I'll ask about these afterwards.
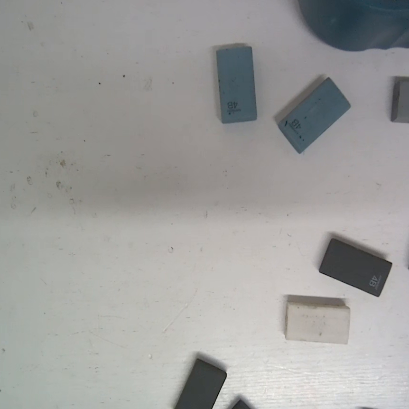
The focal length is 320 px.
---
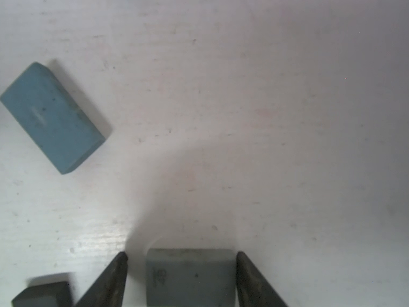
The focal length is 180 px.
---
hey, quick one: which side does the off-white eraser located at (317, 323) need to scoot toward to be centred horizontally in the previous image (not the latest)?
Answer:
left
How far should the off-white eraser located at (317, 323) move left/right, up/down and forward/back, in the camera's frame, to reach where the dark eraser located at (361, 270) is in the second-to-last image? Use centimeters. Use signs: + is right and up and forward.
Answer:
3.1, 3.5, -0.2
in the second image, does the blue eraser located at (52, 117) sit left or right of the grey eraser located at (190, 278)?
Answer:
left
